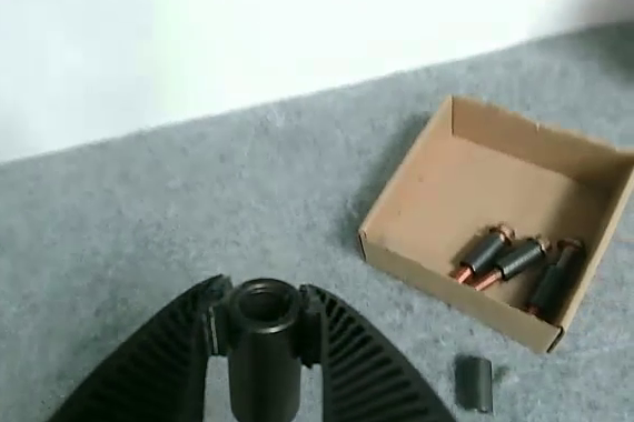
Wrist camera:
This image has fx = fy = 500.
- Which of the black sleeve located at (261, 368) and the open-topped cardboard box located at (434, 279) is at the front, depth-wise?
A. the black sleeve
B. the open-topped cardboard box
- A. the black sleeve
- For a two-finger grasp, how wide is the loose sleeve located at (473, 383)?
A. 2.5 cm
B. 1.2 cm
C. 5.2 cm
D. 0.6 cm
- A. 2.5 cm
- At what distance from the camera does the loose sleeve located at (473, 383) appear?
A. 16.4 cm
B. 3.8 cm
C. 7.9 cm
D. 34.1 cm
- D. 34.1 cm
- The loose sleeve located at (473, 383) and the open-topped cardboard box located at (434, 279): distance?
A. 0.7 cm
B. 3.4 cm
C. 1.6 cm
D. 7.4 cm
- D. 7.4 cm
